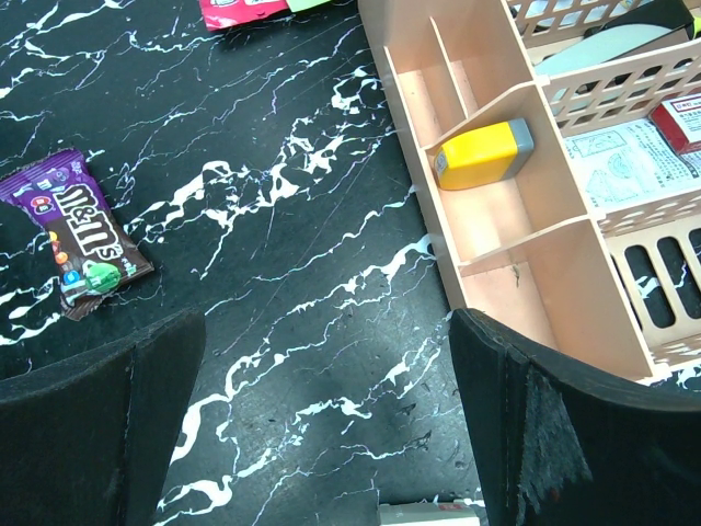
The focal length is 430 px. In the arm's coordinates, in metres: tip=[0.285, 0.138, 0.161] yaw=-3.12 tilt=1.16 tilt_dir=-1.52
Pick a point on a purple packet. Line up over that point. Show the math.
Purple packet: at (95, 256)
Spot straight below the gripper: (344, 351)
Offset right in the image ≈ -0.162 m
Offset up in the image ≈ 0.059 m
Image right, in the arm's axes = (cos(yaw), sin(yaw)) = (cos(-3.12), sin(-3.12)) = (-1.000, -0.022)
Image up, in the arm's axes = (-sin(yaw), cos(yaw)) = (0.022, -1.000)
Move = offset right × image right + offset up × image up = -0.162 × (-1.000, -0.022) + 0.059 × (0.022, -1.000) = (0.163, -0.055) m
Goal = tip + move = (0.285, 0.138) + (0.163, -0.055) = (0.448, 0.083) m
Distance to move = √(0.163² + (-0.055)²) = 0.172 m
Already lined up (within 0.02 m)? 0.172 ≥ 0.02, so no
